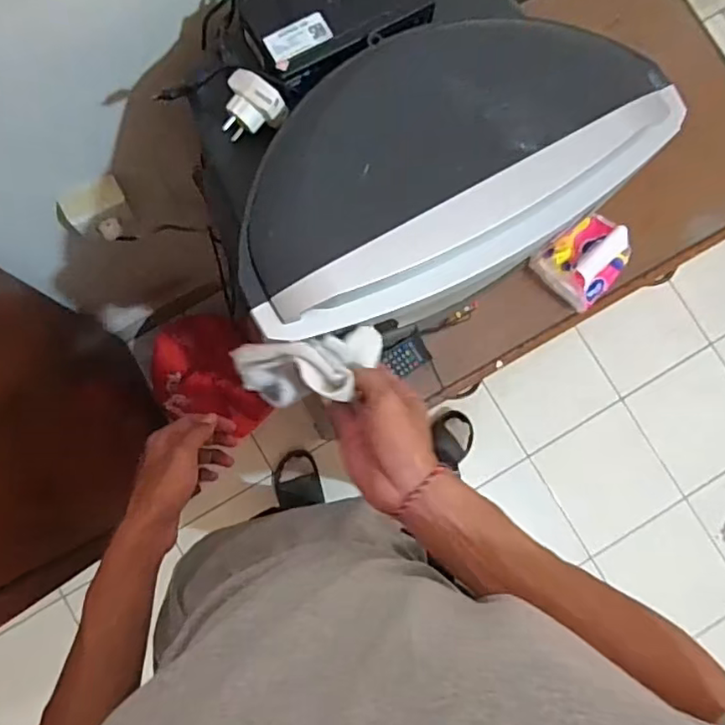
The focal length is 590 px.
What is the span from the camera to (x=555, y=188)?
1.759 feet

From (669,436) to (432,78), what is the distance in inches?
54.14

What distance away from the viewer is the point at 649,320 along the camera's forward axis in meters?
1.616

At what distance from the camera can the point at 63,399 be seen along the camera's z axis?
3.918 ft

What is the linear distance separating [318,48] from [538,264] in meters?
0.455

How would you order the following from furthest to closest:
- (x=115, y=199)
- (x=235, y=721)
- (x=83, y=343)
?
1. (x=83, y=343)
2. (x=115, y=199)
3. (x=235, y=721)

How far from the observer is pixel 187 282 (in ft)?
3.805

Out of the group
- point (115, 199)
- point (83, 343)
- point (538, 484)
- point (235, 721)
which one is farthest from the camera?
point (538, 484)

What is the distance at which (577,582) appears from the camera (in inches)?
17.56

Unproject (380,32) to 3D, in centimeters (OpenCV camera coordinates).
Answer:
(1.3, -30.9, 55.3)

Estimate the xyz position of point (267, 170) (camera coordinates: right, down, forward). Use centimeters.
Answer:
(-8.6, -16.9, 51.0)

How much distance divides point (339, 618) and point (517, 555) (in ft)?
0.541

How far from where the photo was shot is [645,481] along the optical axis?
1.606m

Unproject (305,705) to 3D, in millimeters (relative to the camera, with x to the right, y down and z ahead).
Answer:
(-28, 155, 264)

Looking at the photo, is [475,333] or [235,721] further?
[475,333]

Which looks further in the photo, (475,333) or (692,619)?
(692,619)

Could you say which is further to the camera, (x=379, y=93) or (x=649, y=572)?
(x=649, y=572)

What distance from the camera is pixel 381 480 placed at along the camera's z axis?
18.57 inches

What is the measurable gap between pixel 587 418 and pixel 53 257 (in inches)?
53.22

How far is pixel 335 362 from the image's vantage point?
49.7 centimetres

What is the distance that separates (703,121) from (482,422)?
0.808 metres

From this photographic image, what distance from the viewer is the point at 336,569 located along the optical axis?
43.2 centimetres

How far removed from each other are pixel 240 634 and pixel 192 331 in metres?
1.050
